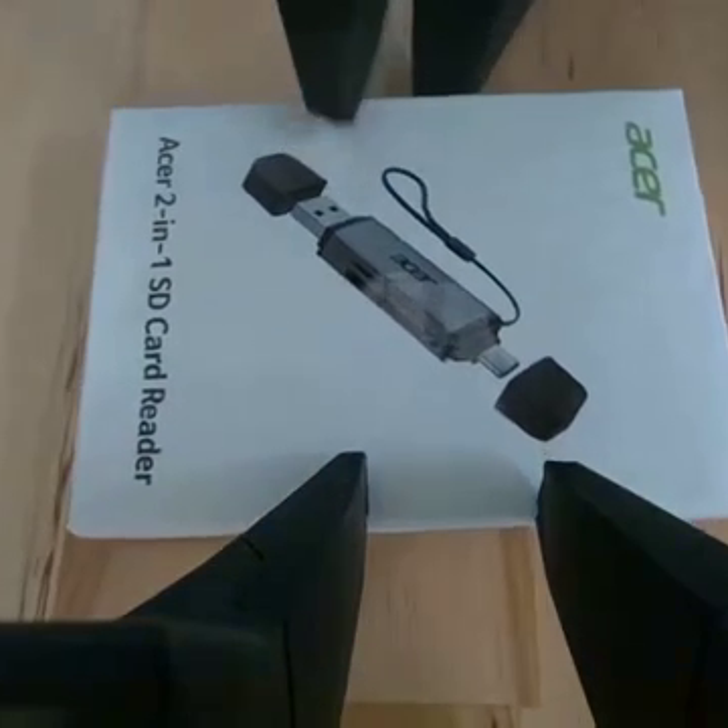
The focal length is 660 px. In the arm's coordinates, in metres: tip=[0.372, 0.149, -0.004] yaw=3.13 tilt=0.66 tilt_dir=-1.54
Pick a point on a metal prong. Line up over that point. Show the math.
Metal prong: pixel (498, 360)
Spot straight below the gripper: (459, 478)
Offset right in the picture: about 0.007 m
Offset up in the picture: about 0.019 m
Picture right, in the arm's axes = (cos(yaw), sin(yaw)) = (cos(3.13), sin(3.13)) = (-1.000, 0.012)
Picture up, in the arm's axes = (-sin(yaw), cos(yaw)) = (-0.012, -1.000)
Move = offset right * picture right + offset up * picture up = 0.007 * (-1.000, 0.012) + 0.019 * (-0.012, -1.000) = (-0.007, -0.019) m
New position = tip + move = (0.372, 0.149) + (-0.007, -0.019) = (0.365, 0.130) m
Length of the move = sqrt((-0.007)^2 + (-0.019)^2) = 0.02025 m
Lined up already (within 0.02 m)? 0.02025 >= 0.02, so no
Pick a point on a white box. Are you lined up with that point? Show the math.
White box: pixel (300, 381)
Spot straight below the gripper: (459, 478)
Offset right in the picture: about -0.026 m
Offset up in the picture: about 0.016 m
Picture right, in the arm's axes = (cos(yaw), sin(yaw)) = (cos(3.13), sin(3.13)) = (-1.000, 0.012)
Picture up, in the arm's axes = (-sin(yaw), cos(yaw)) = (-0.012, -1.000)
Move = offset right * picture right + offset up * picture up = -0.026 * (-1.000, 0.012) + 0.016 * (-0.012, -1.000) = (0.026, -0.016) m
New position = tip + move = (0.372, 0.149) + (0.026, -0.016) = (0.398, 0.133) m
Length of the move = sqrt(0.026^2 + (-0.016)^2) = 0.031 m
Lined up (within 0.02 m)? 0.031 >= 0.02, so no
